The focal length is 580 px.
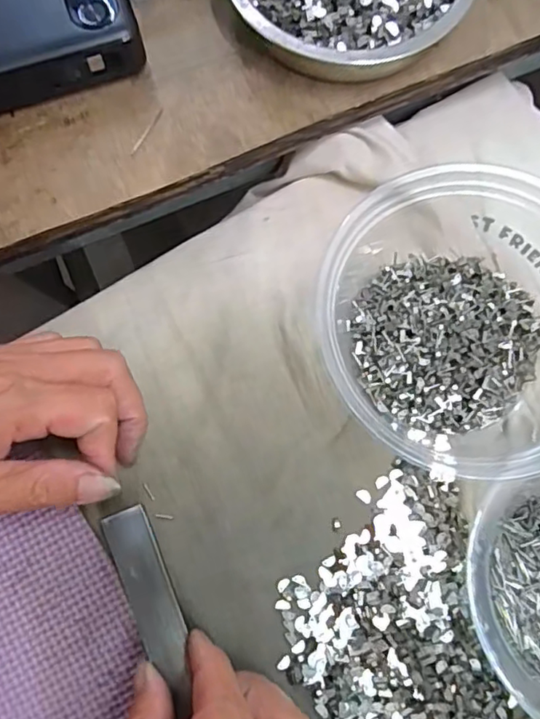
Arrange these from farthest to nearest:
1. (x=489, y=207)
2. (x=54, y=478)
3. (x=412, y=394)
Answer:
(x=489, y=207)
(x=412, y=394)
(x=54, y=478)

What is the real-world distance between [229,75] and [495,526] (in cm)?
25.4

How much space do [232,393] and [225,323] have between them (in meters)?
0.035

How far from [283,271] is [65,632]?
199 millimetres

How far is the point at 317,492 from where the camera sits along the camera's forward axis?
267 mm

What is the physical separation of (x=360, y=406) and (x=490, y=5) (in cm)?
21.9

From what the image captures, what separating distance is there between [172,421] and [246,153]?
13.6 centimetres

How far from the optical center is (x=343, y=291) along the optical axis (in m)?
0.291

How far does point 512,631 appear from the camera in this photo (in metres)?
0.237

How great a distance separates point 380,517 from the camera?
26.4 centimetres

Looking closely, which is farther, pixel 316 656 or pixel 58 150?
pixel 58 150

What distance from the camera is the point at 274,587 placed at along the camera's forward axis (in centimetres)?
25.6

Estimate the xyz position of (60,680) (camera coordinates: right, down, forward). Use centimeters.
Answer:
(-9.2, 14.3, 25.0)

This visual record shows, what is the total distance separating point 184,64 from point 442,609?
0.946 ft

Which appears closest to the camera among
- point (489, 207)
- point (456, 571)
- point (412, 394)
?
point (456, 571)

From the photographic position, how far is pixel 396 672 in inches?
9.37

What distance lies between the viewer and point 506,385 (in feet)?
0.921

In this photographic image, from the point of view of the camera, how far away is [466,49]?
29.8cm

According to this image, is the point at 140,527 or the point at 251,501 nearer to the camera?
the point at 140,527

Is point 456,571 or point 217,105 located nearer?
point 456,571

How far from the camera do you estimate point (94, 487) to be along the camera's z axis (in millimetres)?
232

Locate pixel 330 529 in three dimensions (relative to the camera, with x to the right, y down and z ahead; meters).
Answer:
(0.028, 0.079, 0.262)

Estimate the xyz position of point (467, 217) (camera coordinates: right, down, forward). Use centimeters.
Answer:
(10.7, -7.6, 31.3)
